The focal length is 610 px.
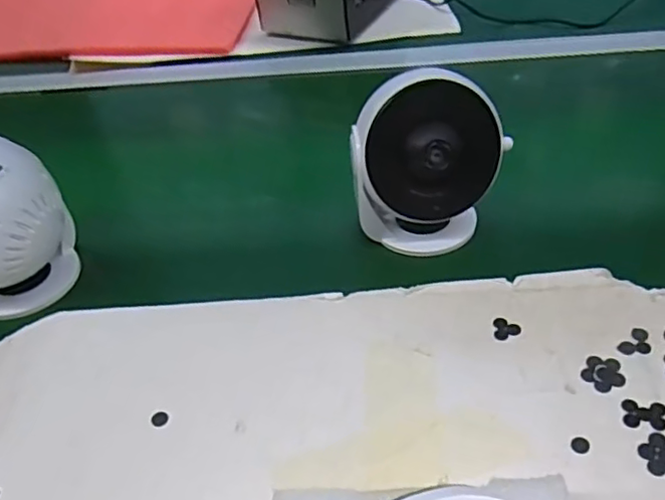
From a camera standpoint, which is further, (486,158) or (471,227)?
(471,227)

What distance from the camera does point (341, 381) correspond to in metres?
0.385

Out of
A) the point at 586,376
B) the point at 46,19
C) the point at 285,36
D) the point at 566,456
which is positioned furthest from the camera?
the point at 46,19

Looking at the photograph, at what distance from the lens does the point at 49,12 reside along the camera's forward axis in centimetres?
92.0

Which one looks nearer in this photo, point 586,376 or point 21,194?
point 586,376

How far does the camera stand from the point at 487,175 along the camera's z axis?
45.2 cm

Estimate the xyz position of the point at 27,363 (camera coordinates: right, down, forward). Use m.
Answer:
(-0.207, 0.080, 0.425)

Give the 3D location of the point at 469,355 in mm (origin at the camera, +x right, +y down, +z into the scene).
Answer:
(91, 71, 392)

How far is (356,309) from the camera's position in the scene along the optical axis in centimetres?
42.8

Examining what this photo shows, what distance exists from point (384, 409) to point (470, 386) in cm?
5.7

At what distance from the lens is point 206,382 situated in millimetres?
398

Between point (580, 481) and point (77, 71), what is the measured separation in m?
0.733

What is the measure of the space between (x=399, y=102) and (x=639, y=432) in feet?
0.868

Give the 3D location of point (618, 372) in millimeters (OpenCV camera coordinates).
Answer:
(183, 79, 371)

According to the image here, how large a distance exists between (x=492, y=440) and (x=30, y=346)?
0.323m

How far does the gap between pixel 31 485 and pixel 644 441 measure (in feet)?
1.177

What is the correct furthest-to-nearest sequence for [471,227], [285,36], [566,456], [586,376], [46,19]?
[46,19]
[285,36]
[471,227]
[586,376]
[566,456]

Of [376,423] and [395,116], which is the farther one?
[395,116]

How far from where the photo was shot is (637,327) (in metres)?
0.393

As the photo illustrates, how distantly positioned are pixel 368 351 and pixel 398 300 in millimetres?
51

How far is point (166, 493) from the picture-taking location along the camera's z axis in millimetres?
344

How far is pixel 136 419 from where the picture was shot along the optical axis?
0.383 m

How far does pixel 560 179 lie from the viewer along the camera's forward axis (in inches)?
49.73
